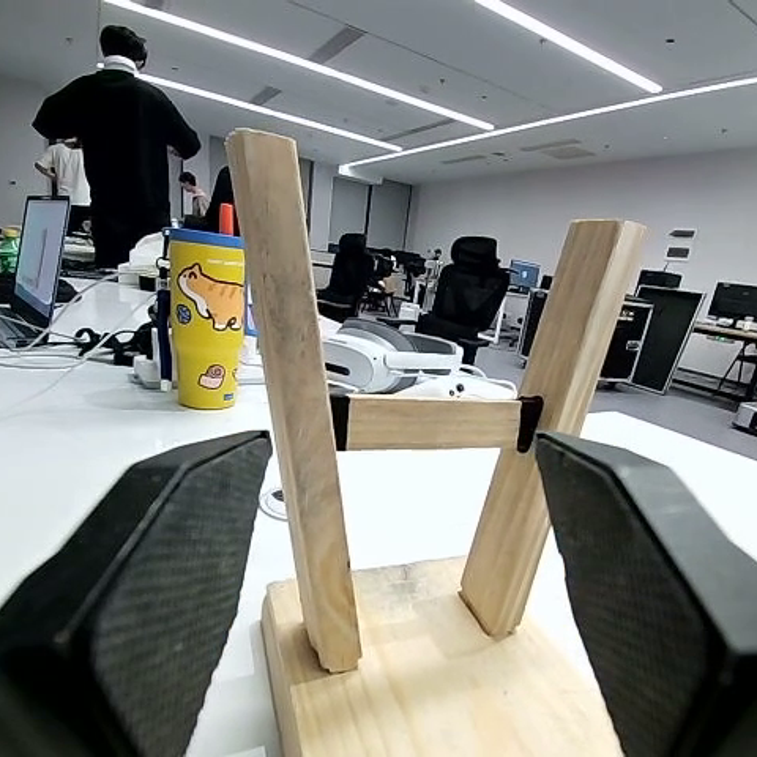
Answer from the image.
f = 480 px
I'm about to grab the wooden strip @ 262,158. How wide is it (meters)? 0.02 m
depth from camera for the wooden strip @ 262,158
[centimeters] 16 cm
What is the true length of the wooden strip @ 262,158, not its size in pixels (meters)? 0.21 m
